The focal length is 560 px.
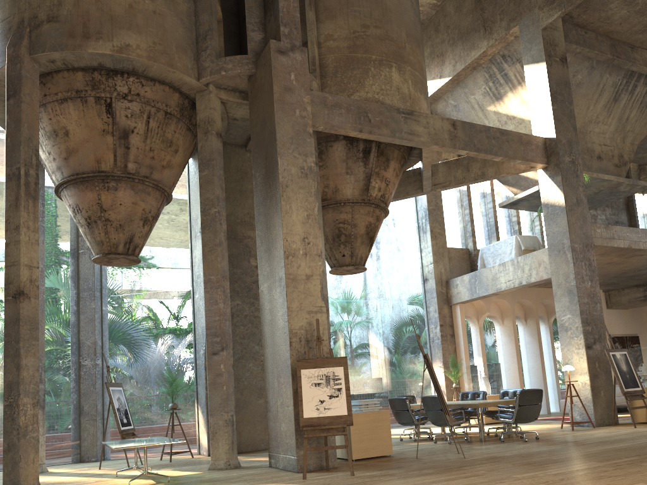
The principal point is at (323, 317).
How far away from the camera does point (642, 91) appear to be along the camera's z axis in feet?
51.2

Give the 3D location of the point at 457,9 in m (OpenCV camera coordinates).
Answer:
(3.61, -8.29, 14.95)

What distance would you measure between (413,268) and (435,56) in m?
44.1

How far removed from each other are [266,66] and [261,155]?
1336mm

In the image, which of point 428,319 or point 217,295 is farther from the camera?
point 428,319

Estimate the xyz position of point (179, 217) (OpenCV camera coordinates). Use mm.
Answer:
(-12876, -8962, 49741)

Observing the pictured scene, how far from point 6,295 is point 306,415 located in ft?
14.8

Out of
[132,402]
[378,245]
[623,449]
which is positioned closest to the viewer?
[623,449]

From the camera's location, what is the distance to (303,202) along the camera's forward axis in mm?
8310

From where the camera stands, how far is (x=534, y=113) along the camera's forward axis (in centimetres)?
1262

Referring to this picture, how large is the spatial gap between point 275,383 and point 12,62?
6142mm

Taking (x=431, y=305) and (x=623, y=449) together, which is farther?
(x=431, y=305)

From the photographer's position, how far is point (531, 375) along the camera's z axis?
1707 cm

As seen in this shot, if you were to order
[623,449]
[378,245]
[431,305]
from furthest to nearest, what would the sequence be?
[378,245], [431,305], [623,449]

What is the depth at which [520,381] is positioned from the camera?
16236mm

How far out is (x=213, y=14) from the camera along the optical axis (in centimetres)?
925

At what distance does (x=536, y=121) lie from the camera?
12.6m

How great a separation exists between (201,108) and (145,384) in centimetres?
3541

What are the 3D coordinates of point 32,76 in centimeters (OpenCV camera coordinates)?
(-435, -361, 830)

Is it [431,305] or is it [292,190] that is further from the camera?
[431,305]

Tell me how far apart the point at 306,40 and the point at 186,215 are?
40.8m

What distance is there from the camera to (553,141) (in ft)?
39.8

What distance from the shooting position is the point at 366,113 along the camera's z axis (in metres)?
10.2
